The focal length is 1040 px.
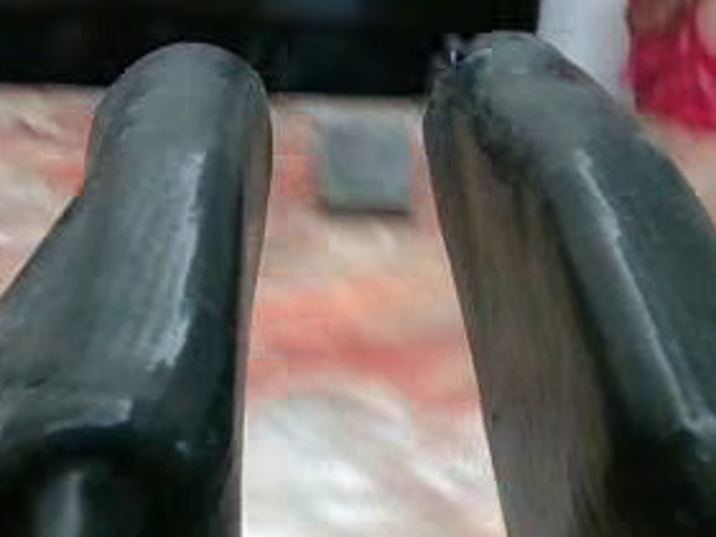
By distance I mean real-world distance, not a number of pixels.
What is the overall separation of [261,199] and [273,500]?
0.28 m

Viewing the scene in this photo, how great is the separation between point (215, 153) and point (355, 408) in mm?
336

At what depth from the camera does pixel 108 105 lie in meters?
0.09

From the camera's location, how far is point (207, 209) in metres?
0.07

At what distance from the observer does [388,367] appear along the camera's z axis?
1.434ft

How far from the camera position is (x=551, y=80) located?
0.280 feet

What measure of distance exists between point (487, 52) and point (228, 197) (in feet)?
0.11

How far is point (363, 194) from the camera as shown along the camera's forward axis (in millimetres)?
605

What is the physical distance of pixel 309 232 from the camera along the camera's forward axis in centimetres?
58.3

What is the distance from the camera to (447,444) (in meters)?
0.39

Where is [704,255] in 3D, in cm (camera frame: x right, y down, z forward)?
(2.2, -0.1, 6.7)

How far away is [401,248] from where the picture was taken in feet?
1.88

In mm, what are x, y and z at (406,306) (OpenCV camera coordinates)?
(22, 18, 496)

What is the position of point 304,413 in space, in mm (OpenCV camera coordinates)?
(-22, 56, 397)

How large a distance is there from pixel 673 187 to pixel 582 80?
0.063 feet

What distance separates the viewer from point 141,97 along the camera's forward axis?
3.25 inches
